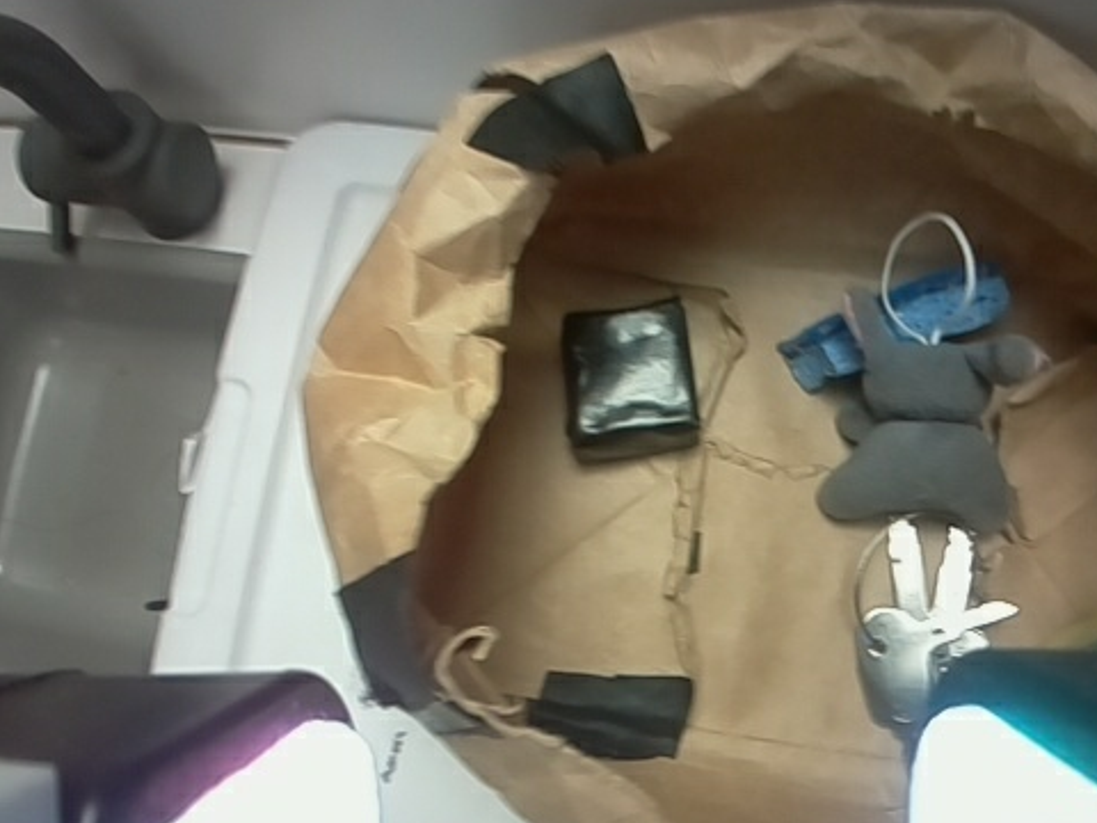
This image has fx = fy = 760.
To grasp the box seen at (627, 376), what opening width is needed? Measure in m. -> I'd say 0.041 metres.
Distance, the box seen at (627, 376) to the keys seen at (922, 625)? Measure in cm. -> It's about 12.6 centimetres.
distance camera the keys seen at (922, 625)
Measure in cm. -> Somewhere near 24.5 centimetres.
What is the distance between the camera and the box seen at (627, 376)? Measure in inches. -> It's roughly 9.4 inches from the lens.
